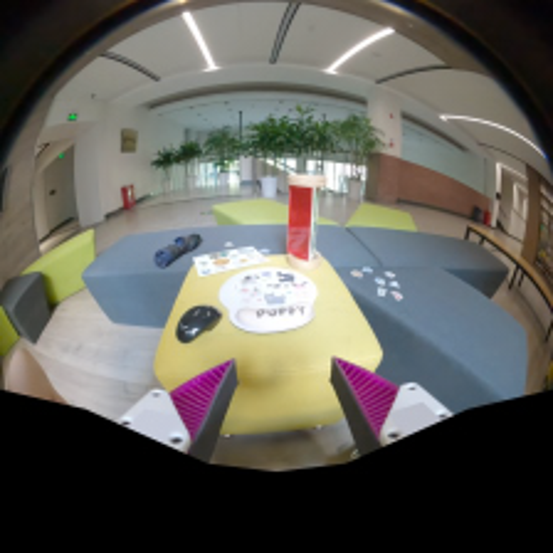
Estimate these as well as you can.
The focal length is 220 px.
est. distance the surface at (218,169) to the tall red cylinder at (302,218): 19.7 ft
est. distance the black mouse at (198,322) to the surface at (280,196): 13.5 ft
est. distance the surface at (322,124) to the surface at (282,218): 11.5 ft
